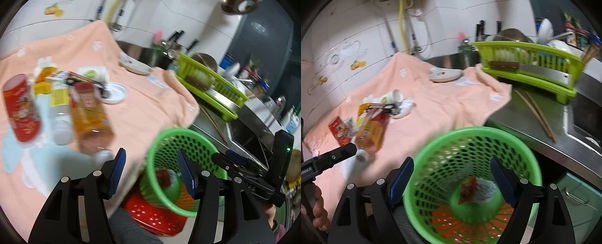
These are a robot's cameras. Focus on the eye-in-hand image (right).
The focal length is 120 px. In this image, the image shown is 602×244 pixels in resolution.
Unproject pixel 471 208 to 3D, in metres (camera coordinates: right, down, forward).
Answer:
(0.069, 0.282, 0.323)

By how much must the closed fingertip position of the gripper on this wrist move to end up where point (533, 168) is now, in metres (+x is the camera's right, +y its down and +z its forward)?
(0.155, 0.040, 0.041)

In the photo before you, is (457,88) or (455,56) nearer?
(457,88)

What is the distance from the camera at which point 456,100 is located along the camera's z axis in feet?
1.033

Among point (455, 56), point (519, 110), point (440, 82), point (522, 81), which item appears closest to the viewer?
point (519, 110)

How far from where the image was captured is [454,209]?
1.096 feet

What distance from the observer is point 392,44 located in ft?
1.587

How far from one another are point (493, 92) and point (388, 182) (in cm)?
36.5

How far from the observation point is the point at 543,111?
0.244m

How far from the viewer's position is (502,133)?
245mm

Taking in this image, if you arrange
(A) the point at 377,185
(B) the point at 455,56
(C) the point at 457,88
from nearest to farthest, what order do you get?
(A) the point at 377,185
(C) the point at 457,88
(B) the point at 455,56

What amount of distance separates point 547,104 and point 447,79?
1.403ft

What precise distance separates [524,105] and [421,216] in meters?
0.369

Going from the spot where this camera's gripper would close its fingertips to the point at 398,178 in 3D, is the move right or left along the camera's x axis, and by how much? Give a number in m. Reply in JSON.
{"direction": "left", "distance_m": 0.042}

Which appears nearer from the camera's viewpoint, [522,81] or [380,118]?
[380,118]

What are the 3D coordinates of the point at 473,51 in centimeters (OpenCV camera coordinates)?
(12.6, -44.1, 54.8)

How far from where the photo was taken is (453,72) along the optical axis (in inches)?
22.95

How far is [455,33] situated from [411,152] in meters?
0.738

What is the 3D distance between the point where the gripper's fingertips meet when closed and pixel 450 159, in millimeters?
196

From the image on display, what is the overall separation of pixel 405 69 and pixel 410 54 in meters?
0.172

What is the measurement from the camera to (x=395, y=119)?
13.55 inches

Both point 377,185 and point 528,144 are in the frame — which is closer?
point 377,185

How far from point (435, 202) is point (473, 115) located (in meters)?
0.263

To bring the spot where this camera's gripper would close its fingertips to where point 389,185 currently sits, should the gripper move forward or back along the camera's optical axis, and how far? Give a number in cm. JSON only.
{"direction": "back", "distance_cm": 6.2}

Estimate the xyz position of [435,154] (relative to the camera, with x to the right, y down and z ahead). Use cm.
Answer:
(-3.8, 6.8, 28.3)

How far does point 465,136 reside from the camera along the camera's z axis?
0.289m

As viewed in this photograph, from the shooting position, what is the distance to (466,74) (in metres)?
0.531
